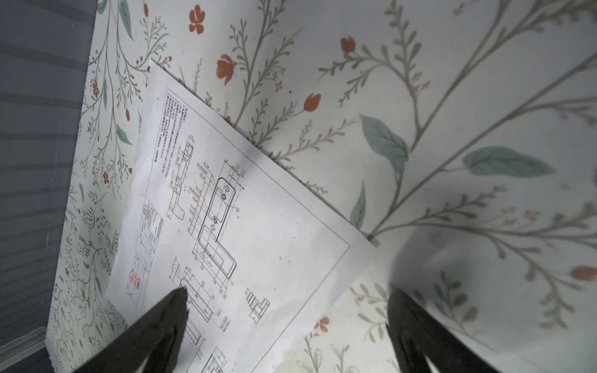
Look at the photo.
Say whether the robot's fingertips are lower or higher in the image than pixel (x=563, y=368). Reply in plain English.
The robot's fingertips are higher in the image.
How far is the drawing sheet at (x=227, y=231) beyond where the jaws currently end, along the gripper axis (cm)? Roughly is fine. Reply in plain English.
Depth-wise, along the approach, the drawing sheet lies in front of the fingers by 6 cm.
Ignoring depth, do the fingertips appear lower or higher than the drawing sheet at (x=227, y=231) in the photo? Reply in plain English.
In the photo, the fingertips appear lower than the drawing sheet at (x=227, y=231).
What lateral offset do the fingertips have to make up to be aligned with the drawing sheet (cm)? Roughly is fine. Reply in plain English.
Relative to the jaws, the side-to-side position of the drawing sheet is 4 cm to the left.
